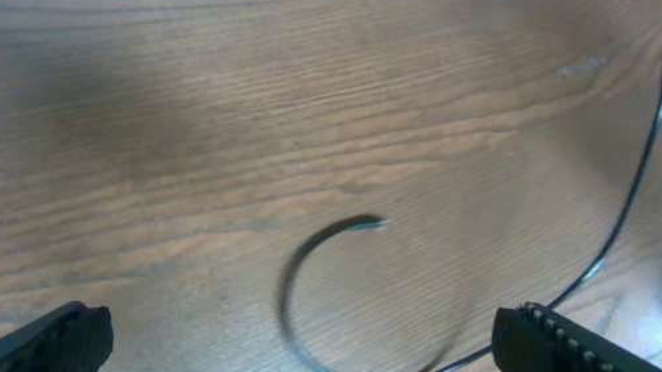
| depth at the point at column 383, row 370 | 12.9 inches |
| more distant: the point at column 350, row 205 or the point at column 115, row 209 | the point at column 350, row 205 |
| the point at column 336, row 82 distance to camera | 15.1 inches |
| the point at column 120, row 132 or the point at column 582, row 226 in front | the point at column 120, row 132 |
